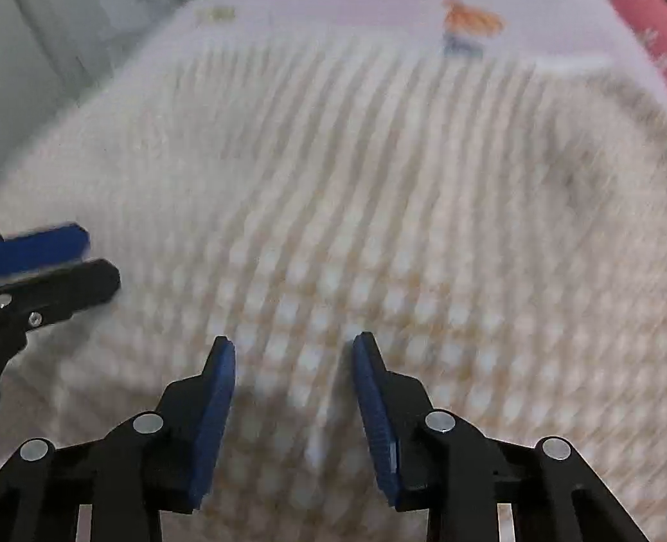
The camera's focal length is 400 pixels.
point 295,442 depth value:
11 centimeters.
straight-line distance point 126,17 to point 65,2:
25 centimeters.
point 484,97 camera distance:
17 centimeters.
